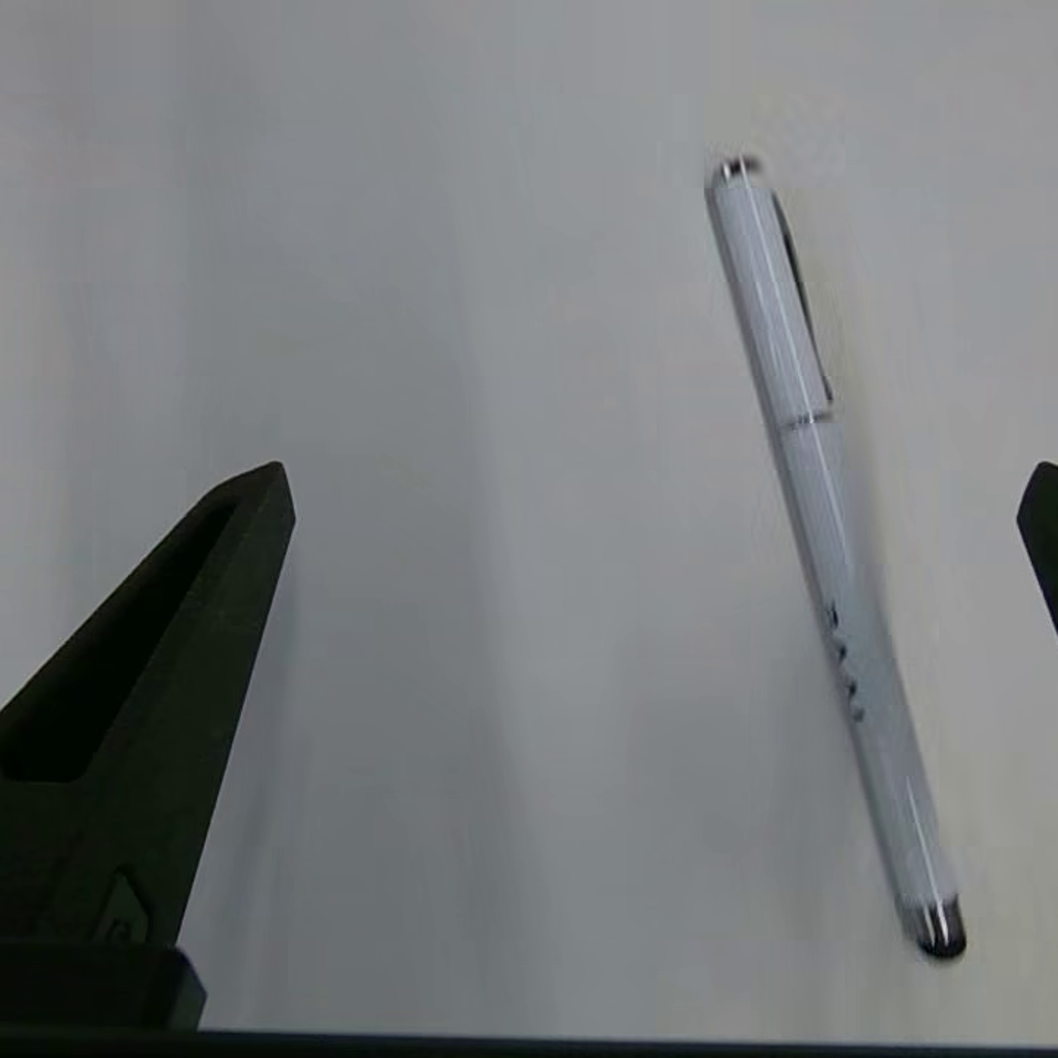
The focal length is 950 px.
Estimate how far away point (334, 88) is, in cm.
19.1
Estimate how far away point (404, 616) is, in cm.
17.8
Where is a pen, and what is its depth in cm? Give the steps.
Position in the image: (756, 237)
Edge pixels: (733, 159), (944, 957)
Span in pixels = sqrt((944 - 733)**2 + (957 - 159)**2) = 825 px
Physical span ~ 16.3 cm
Depth = focal length * physical span / span in pixels = 950 * 16.3 / 825 = 18.8 cm
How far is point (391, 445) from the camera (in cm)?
18.2
